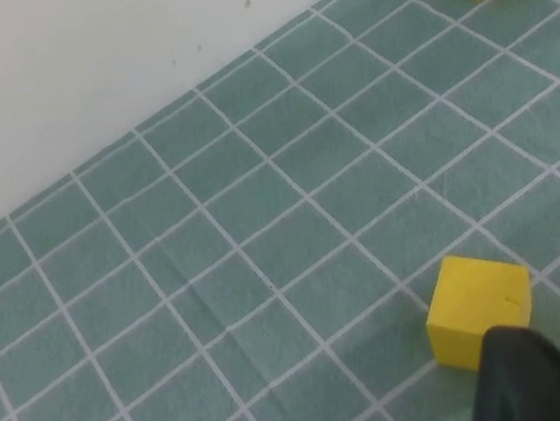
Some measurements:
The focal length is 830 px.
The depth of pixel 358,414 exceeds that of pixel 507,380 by 27.3 cm.
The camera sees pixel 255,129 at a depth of 50.6 cm.
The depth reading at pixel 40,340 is 44.9 cm.
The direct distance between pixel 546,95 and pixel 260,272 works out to 18.3 cm.
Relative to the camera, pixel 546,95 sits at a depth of 46.2 cm.
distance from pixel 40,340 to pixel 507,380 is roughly 38.4 cm
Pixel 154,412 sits 40.3 cm from the camera.
